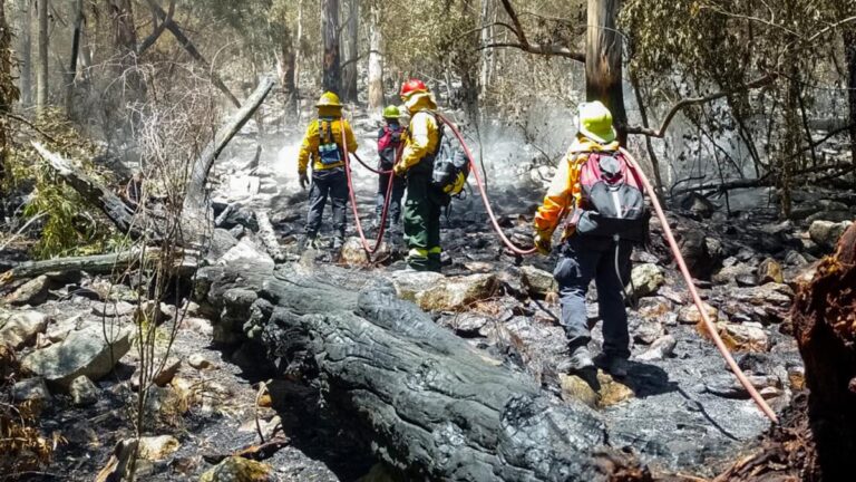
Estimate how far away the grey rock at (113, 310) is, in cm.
625.0
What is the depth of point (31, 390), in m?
4.62
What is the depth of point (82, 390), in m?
4.78
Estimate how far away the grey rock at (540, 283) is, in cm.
683.6
